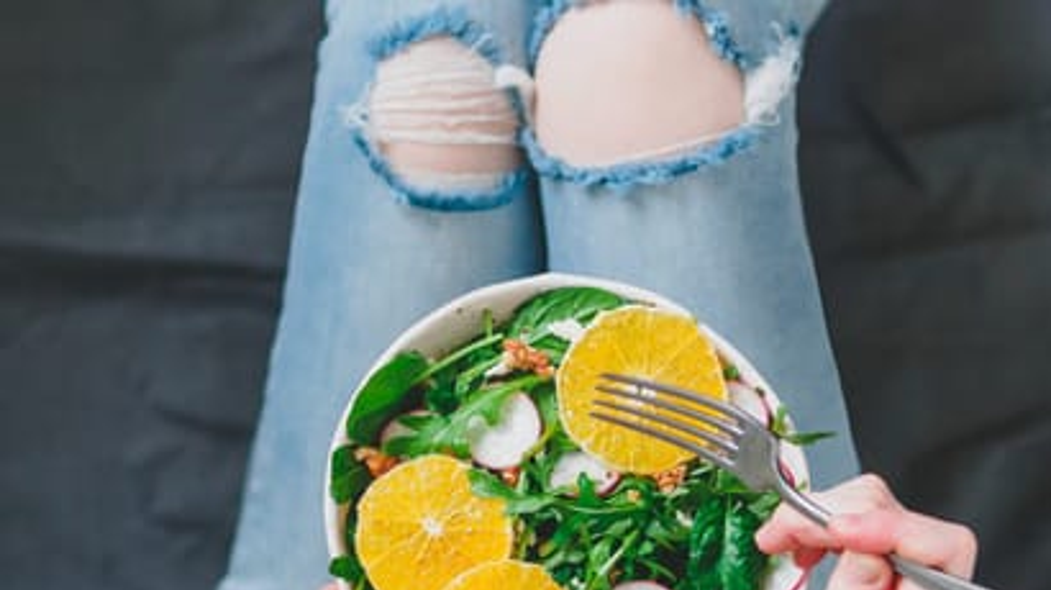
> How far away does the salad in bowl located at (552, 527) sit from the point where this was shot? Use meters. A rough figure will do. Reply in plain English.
The z-distance from the camera to the salad in bowl located at (552, 527) is 0.80 m.
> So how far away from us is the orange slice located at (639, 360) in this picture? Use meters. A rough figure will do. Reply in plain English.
Along the camera's viewing axis, the orange slice located at (639, 360) is 0.78 m out.
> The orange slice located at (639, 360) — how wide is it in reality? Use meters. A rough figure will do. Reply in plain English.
In reality, the orange slice located at (639, 360) is 0.06 m wide.
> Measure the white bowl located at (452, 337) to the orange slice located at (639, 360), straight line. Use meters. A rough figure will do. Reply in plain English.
The distance from the white bowl located at (452, 337) to the orange slice located at (639, 360) is 0.07 m.
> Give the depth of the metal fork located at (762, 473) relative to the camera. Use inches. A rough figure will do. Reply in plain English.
The metal fork located at (762, 473) is at a depth of 29 in.
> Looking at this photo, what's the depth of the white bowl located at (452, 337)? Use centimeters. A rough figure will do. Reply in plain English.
The white bowl located at (452, 337) has a depth from the camera of 79 cm.
